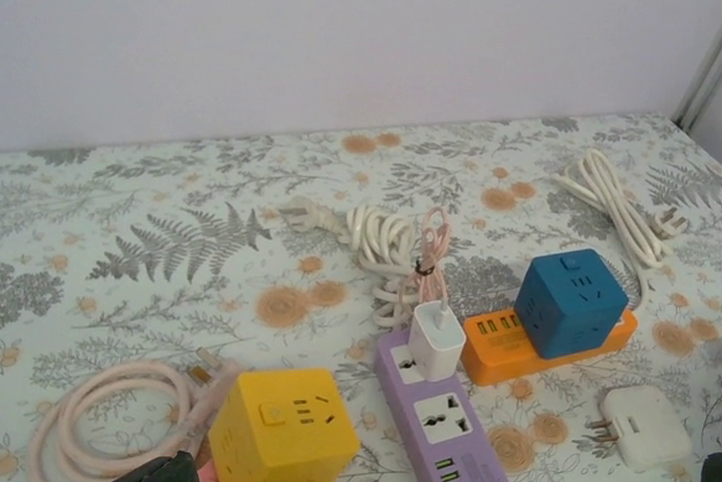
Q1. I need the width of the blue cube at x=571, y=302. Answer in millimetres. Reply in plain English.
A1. For the blue cube at x=571, y=302, the width is 79 millimetres.

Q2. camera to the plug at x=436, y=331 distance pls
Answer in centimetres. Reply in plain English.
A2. From the viewpoint of this photo, the plug at x=436, y=331 is 38 centimetres away.

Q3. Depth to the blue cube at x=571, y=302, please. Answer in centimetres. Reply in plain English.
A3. In this image, the depth of the blue cube at x=571, y=302 is roughly 39 centimetres.

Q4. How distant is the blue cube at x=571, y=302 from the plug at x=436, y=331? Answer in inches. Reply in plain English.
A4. The distance of the plug at x=436, y=331 from the blue cube at x=571, y=302 is about 4 inches.

